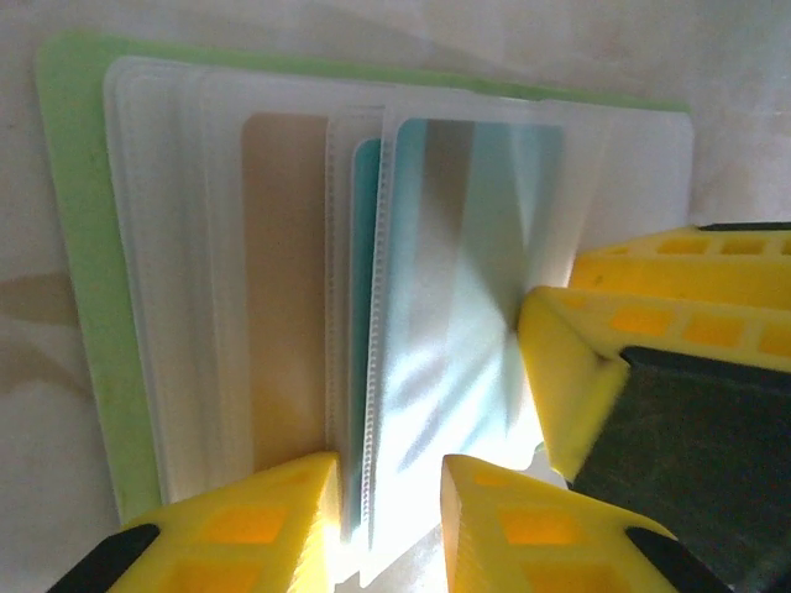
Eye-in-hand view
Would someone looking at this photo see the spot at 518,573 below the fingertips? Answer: yes
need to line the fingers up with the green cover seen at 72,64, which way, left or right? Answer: left
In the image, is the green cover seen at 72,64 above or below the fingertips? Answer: above
